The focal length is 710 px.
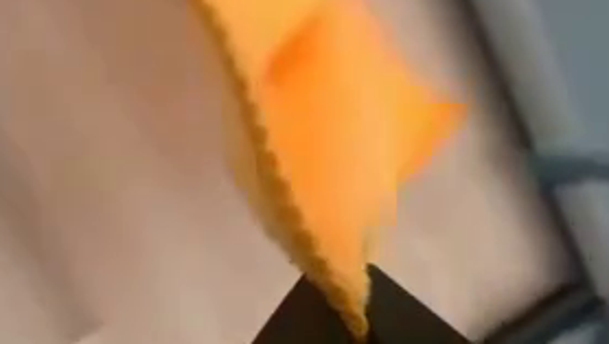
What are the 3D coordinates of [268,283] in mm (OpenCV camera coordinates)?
(-19, 59, 379)

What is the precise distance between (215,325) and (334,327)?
296 millimetres

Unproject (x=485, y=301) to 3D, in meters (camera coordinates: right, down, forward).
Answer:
(0.108, 0.077, 0.427)

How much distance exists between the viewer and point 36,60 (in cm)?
33.6

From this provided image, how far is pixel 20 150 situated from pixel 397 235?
0.678ft

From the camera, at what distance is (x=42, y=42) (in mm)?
338

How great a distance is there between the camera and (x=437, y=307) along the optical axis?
1.364 ft

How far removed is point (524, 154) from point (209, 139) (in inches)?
7.53

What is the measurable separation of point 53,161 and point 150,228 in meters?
0.057

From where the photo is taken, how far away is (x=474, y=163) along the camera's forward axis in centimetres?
42.5

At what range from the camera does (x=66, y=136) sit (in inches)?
13.45

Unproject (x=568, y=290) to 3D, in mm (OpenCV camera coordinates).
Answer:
(164, 73, 445)

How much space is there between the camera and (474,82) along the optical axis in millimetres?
423

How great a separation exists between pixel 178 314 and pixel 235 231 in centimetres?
5.1

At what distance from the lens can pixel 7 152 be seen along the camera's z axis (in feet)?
1.089

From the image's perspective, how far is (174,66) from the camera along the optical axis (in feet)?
1.183

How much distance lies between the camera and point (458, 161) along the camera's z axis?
42.1 centimetres

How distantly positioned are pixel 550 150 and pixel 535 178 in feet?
0.063
